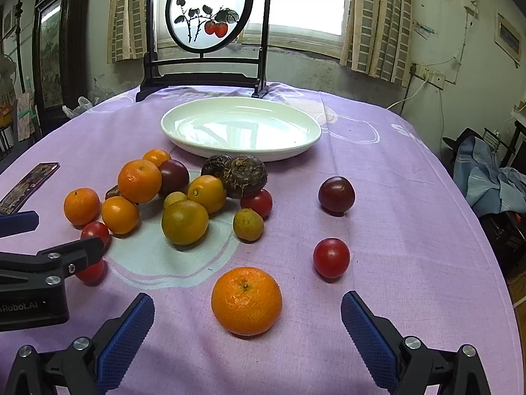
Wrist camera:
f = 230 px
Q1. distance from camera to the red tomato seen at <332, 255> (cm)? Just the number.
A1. 17.2

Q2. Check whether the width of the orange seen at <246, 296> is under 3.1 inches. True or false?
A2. True.

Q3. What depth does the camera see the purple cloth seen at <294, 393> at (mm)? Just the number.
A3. 119

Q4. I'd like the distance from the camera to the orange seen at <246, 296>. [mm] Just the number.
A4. 133

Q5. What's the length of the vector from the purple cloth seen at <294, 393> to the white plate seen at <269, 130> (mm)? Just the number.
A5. 376

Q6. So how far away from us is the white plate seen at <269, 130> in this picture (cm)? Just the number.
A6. 37.7

